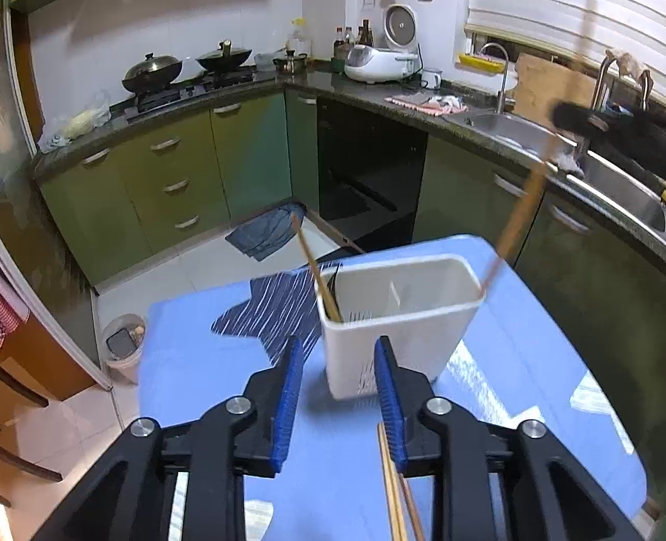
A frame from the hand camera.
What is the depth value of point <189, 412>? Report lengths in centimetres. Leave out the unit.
33.4
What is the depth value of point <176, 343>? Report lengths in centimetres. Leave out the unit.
40.7
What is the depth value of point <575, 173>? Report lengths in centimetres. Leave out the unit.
62.2
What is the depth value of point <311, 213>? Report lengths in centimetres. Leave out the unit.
181.2
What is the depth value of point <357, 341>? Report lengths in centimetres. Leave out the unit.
25.5
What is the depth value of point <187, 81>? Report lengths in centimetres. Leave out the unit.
147.3
